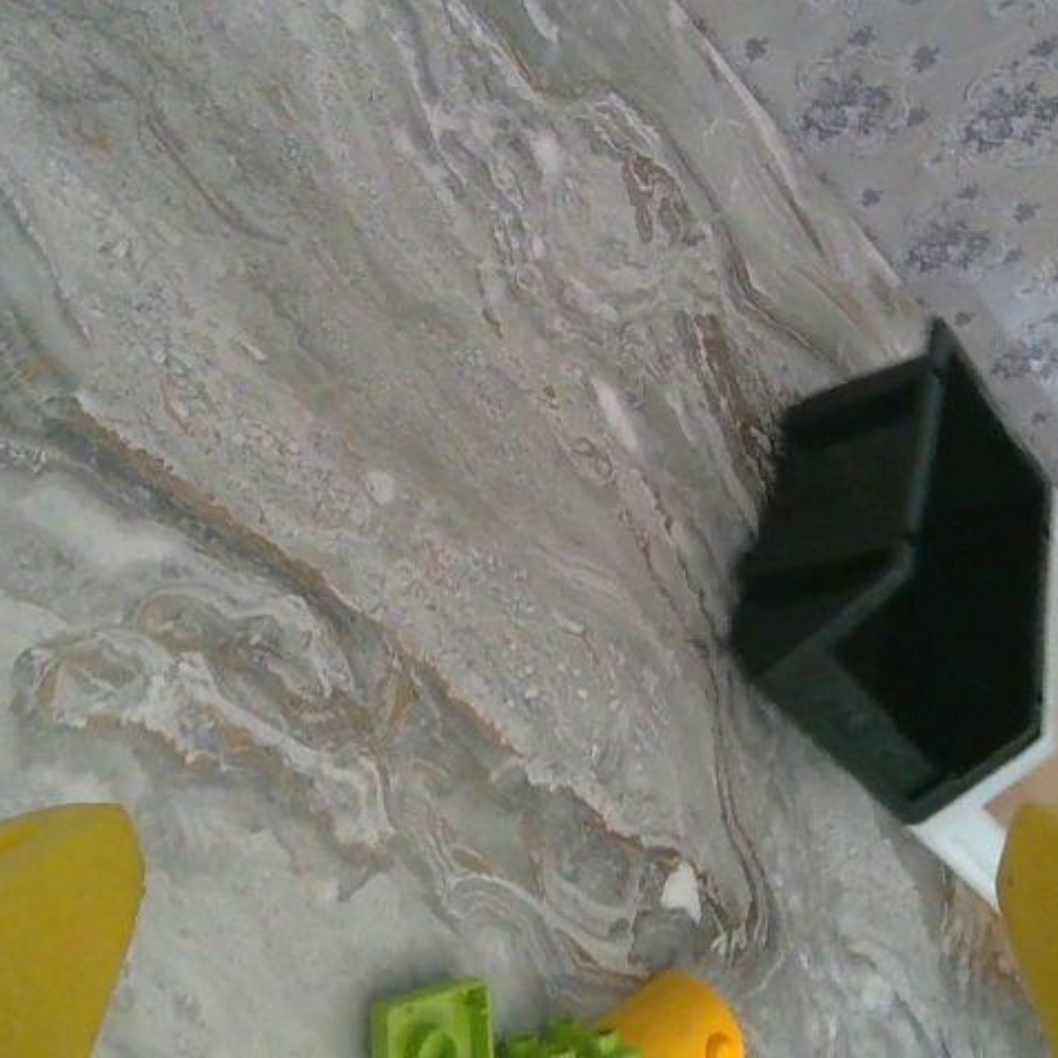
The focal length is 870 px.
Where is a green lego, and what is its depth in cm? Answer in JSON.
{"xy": [429, 1023], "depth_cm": 22.8}
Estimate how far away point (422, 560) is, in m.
0.269
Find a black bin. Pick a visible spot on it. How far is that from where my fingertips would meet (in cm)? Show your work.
Where the fingertips would meet: at (568, 854), depth: about 9.3 cm
Black bin: at (868, 659), depth: about 41.4 cm
Forward = object depth - fingertip depth = 41.4 - 9.3 = 32.1 cm
Right of the fingertips: about 14.7 cm
Down from the fingertips: about 2.8 cm
Distance = sqrt(forward^2 + right^2 + down^2) = sqrt(32.1^2 + 14.7^2 + 2.8^2) = 35.4 cm
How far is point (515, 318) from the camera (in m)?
0.320
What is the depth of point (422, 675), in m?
0.260
